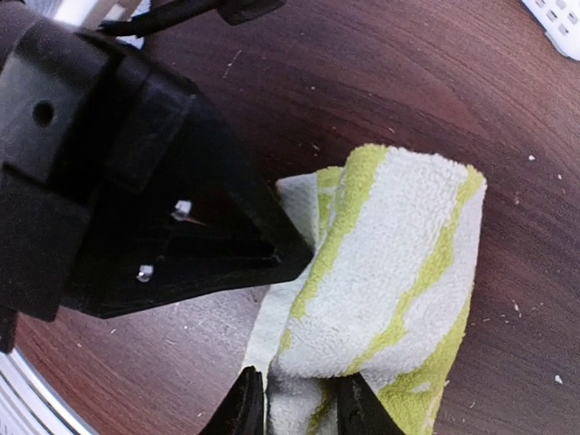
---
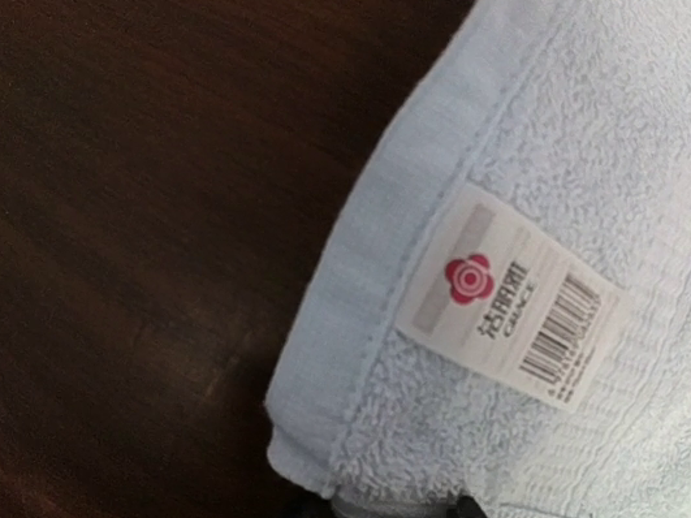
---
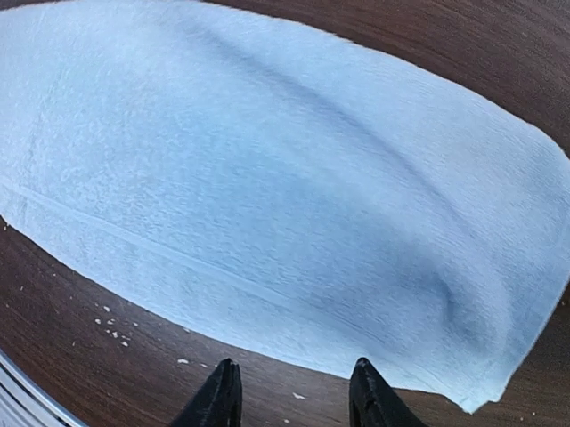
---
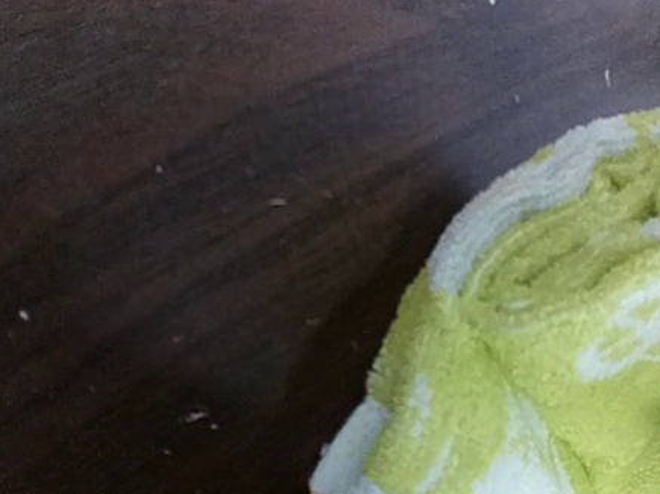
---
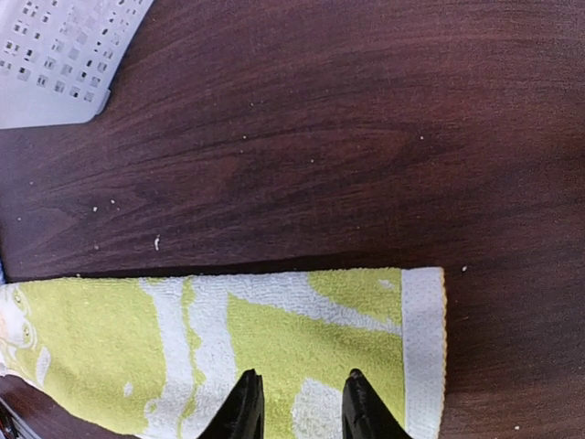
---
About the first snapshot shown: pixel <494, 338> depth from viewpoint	12 centimetres
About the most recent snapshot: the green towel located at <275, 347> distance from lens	12 centimetres
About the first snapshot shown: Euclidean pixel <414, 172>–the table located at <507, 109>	11 centimetres
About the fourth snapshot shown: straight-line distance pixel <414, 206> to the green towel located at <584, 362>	4 centimetres
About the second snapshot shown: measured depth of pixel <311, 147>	9 centimetres
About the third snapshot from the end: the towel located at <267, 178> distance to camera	15 centimetres
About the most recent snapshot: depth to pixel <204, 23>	16 centimetres
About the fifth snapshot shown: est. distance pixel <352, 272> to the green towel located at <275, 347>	5 centimetres
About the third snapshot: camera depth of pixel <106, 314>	16 centimetres
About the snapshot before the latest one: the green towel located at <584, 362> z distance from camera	8 centimetres
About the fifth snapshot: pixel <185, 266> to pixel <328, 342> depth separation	4 centimetres
